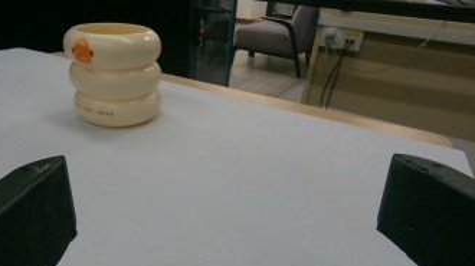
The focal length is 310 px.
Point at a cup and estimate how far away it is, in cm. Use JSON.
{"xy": [114, 72], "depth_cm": 32.7}
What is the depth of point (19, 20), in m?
0.976
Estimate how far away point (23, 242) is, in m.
0.068
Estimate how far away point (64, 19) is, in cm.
112.3
